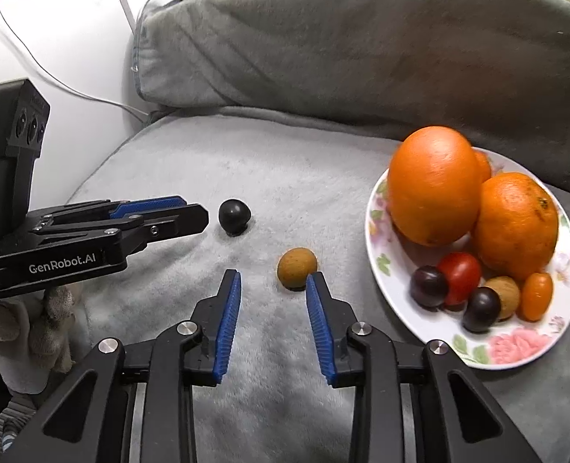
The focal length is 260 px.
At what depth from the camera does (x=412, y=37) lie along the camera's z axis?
15.7 centimetres

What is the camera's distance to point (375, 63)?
19.6 cm

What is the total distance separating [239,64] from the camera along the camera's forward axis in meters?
0.28

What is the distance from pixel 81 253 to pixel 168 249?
0.441ft

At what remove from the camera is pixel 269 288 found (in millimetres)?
181

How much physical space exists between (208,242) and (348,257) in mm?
117

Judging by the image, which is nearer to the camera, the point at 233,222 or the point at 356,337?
the point at 356,337

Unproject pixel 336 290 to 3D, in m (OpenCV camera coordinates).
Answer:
(0.034, 0.039, 0.170)

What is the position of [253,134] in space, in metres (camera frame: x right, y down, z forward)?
(-0.039, -0.121, 0.312)

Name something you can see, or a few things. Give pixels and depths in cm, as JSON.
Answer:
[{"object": "floral plate", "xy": [375, 215], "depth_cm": 16.6}, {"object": "brown fruit", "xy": [296, 268], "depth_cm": 16.7}, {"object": "plum", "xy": [234, 215], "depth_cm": 20.6}]

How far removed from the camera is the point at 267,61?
25.5 centimetres

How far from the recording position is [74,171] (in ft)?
1.10

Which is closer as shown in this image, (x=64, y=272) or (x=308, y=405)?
(x=64, y=272)

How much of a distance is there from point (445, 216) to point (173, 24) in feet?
1.37

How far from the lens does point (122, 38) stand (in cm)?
30.7

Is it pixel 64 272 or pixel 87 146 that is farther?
pixel 87 146

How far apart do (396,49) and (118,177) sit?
38.5 cm

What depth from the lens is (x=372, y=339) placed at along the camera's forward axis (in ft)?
0.25
